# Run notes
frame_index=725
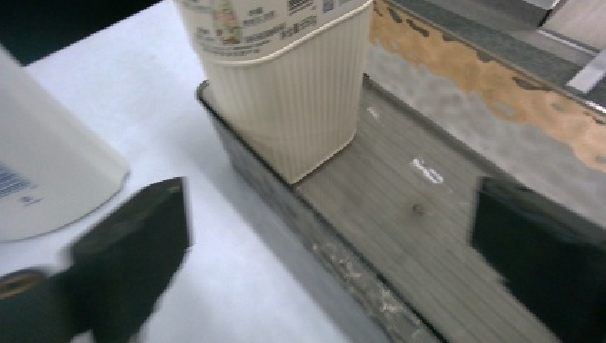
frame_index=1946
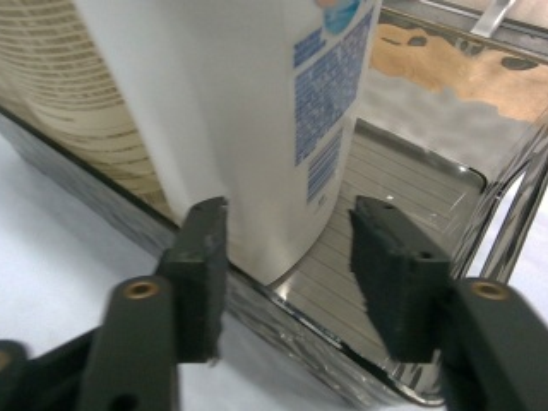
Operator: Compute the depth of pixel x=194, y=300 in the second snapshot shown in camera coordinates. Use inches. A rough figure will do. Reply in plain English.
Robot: The distance from the camera to pixel x=194, y=300 in the second snapshot shown comes out to 3 in.
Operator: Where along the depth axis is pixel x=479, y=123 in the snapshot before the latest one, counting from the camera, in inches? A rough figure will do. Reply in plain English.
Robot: The distance from the camera to pixel x=479, y=123 in the snapshot before the latest one comes out to 9 in.
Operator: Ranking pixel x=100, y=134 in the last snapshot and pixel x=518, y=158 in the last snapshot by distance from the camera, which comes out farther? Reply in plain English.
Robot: Of pixel x=100, y=134 in the last snapshot and pixel x=518, y=158 in the last snapshot, the one sitting further away is pixel x=518, y=158 in the last snapshot.
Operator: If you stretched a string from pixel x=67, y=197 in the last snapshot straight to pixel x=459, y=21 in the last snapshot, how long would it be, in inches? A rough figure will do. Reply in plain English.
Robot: The direct distance between pixel x=67, y=197 in the last snapshot and pixel x=459, y=21 in the last snapshot works out to 59 in.
